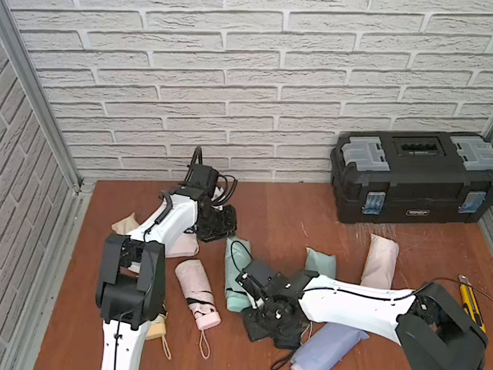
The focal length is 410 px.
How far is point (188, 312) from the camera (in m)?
0.959
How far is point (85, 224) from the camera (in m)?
1.134
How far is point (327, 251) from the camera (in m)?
1.077
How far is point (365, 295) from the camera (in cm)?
57.9
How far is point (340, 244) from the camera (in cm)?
109.4
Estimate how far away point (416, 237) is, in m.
1.113
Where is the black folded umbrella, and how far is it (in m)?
(279, 365), 0.884 m
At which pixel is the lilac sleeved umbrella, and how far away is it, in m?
(328, 345), 0.889 m
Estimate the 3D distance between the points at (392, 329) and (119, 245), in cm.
40.9
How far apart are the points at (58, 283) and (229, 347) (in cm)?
46.6
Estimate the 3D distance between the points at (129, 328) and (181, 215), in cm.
21.6
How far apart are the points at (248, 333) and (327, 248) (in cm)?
37.8
